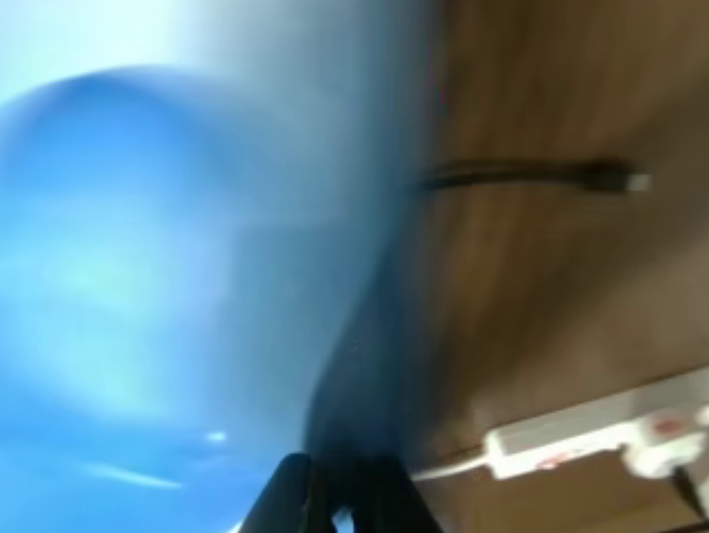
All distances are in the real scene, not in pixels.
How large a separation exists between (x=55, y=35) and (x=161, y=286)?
92 mm

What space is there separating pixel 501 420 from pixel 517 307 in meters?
0.173

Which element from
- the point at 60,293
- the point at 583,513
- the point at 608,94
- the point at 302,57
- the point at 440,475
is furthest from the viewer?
the point at 583,513

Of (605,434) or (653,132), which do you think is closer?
(653,132)

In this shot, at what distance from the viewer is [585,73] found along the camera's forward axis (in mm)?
269

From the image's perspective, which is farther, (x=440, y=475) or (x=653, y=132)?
(x=440, y=475)

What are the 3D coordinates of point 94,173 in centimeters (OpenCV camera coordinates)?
(-8.1, -2.9, 22.4)

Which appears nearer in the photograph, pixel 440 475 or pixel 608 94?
pixel 608 94

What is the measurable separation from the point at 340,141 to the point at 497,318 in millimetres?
206

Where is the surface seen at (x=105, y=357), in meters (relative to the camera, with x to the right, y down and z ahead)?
(-0.091, 0.033, 0.267)

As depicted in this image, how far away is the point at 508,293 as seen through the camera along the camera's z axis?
0.395m

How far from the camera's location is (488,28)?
24.0cm

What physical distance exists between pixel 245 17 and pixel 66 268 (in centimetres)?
10.5

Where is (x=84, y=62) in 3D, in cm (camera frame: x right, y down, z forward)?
(-7.5, -5.7, 20.1)

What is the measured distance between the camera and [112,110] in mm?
212

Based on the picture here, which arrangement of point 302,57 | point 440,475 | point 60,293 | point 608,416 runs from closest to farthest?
point 302,57 < point 60,293 < point 608,416 < point 440,475

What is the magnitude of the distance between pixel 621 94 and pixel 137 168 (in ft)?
0.605

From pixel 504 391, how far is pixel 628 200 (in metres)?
0.198

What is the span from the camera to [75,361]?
26.8 cm

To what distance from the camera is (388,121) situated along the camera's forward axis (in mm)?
254

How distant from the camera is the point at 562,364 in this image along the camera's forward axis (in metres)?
0.497

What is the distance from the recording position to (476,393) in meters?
0.500

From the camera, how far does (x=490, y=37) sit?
9.59 inches
